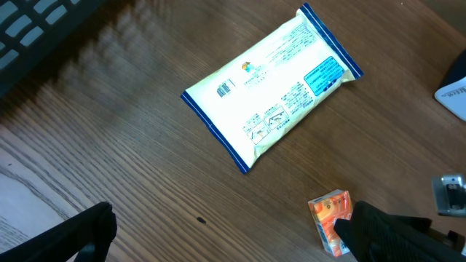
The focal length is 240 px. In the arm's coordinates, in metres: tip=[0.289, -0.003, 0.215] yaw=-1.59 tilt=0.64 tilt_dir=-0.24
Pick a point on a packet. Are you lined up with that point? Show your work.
Packet: pixel (253, 99)
Spot straight below the gripper: (204, 185)
Offset right in the picture: about 0.062 m
Offset up in the picture: about 0.116 m
Picture right, in the arm's axes = (cos(yaw), sin(yaw)) = (cos(-1.59), sin(-1.59)) = (-0.019, -1.000)
Picture up, in the arm's axes = (-sin(yaw), cos(yaw)) = (1.000, -0.019)
Move = offset right * picture right + offset up * picture up = 0.062 * (-0.019, -1.000) + 0.116 * (1.000, -0.019) = (0.115, -0.064) m
New position = tip + move = (0.289, -0.003) + (0.115, -0.064) = (0.404, -0.067) m
Length of the move = sqrt(0.115^2 + (-0.064)^2) = 0.132 m
Lined up (within 0.02 m)? 0.132 >= 0.02, so no
